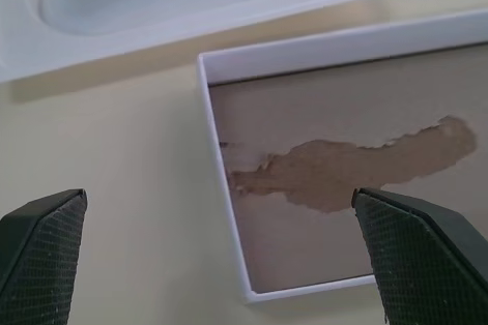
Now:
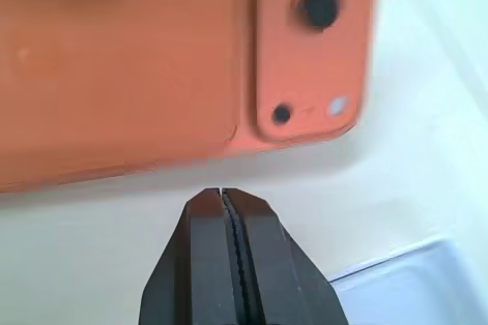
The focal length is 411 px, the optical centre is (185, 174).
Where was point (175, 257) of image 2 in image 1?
on the gripper
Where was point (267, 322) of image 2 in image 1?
on the gripper
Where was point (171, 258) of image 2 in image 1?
on the gripper
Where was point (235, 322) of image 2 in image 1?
on the gripper
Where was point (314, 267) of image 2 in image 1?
on the gripper
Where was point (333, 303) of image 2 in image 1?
on the gripper
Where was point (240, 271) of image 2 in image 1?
on the gripper
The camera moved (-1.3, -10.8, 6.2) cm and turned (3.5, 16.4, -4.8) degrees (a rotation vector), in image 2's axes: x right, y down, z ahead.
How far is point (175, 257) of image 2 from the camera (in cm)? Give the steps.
In image 1: it moves with the camera, so can't triangulate
Depth by eye ≈ 7.1 cm
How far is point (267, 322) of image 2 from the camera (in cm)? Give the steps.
In image 1: it moves with the camera, so can't triangulate
Depth by eye ≈ 5.7 cm
